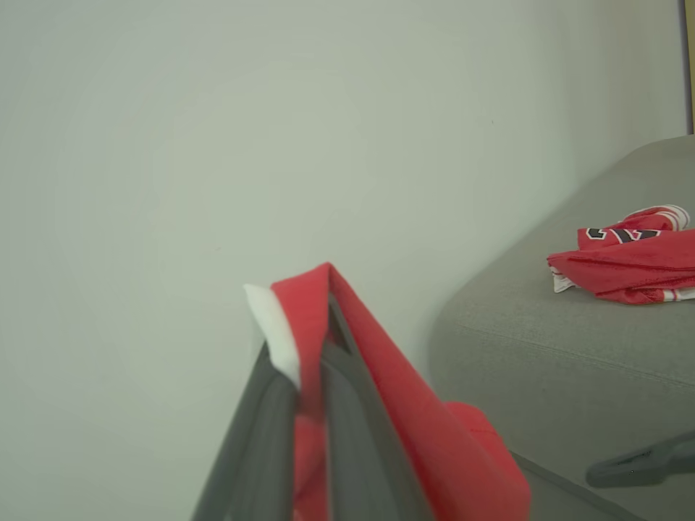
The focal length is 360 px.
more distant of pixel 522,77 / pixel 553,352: pixel 522,77
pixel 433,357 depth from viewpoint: 0.699 m
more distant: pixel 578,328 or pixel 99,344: pixel 578,328
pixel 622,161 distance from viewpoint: 1.061 m
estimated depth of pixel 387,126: 0.602 m
